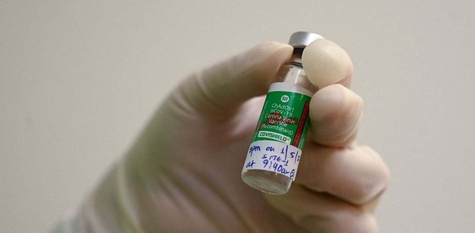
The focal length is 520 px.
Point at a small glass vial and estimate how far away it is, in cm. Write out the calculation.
Location: (282, 124)
Edges: (265, 191), (305, 32)
Apparent size = √((305 - 265)² + (191 - 32)²) = 164 px
Real size ≈ 5.9 cm
Depth = focal length · real size / apparent size = 520 · 5.9 / 164 = 18.7 cm
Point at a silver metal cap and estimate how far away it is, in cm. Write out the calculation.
Location: (303, 39)
Edges: (288, 42), (322, 36)
Apparent size = √((322 - 288)² + (42 - 36)²) = 35 px
Real size ≈ 1.3 cm
Depth = focal length · real size / apparent size = 520 · 1.3 / 35 = 19.3 cm
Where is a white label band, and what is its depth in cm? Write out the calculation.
Location: (273, 157)
Edges: (247, 154), (300, 161)
Apparent size = √((300 - 247)² + (161 - 154)²) = 53 px
Real size ≈ 1.8 cm
Depth = focal length · real size / apparent size = 520 · 1.8 / 53 = 17.7 cm
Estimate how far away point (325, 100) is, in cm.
18.7
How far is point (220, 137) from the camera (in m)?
0.266
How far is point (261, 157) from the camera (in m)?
0.179
